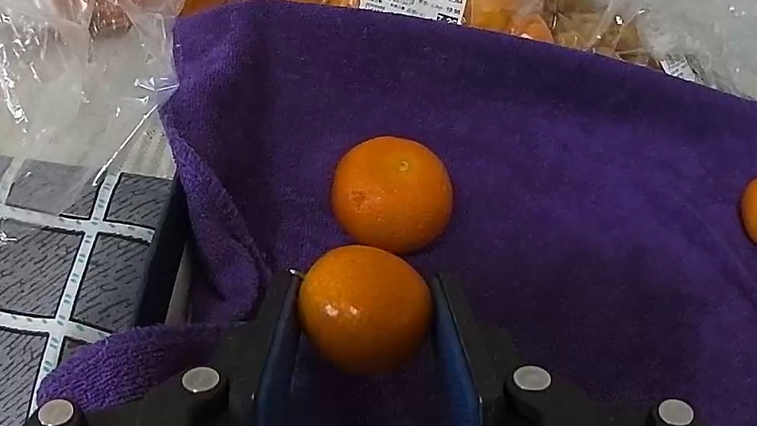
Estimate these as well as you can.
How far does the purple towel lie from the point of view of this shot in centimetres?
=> about 18 cm
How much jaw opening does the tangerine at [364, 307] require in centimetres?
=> about 3 cm
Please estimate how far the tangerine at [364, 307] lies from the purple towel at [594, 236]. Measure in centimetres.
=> about 12 cm
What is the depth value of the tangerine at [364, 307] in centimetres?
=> about 10 cm
